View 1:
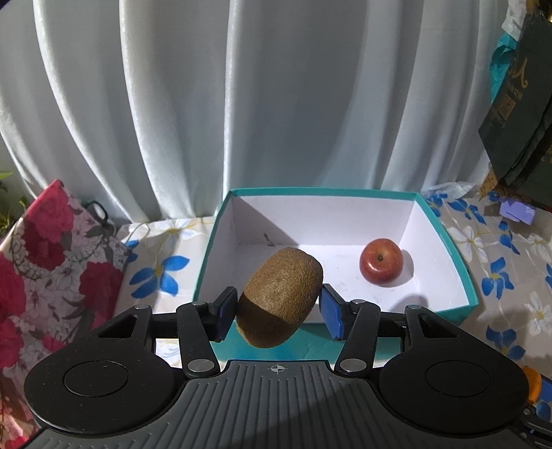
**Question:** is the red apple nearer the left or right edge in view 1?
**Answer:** right

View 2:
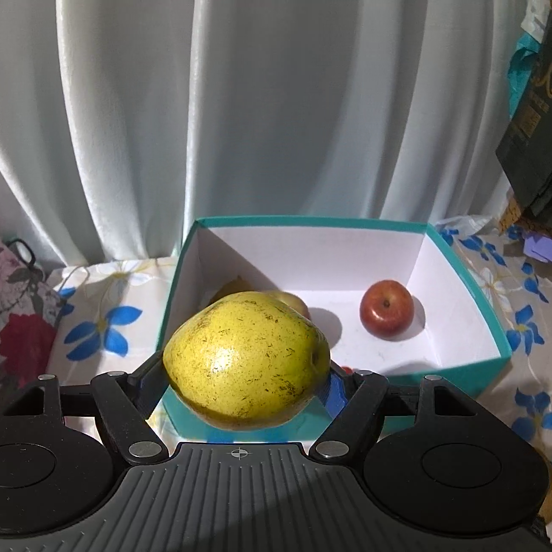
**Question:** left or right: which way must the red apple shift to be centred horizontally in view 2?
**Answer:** left

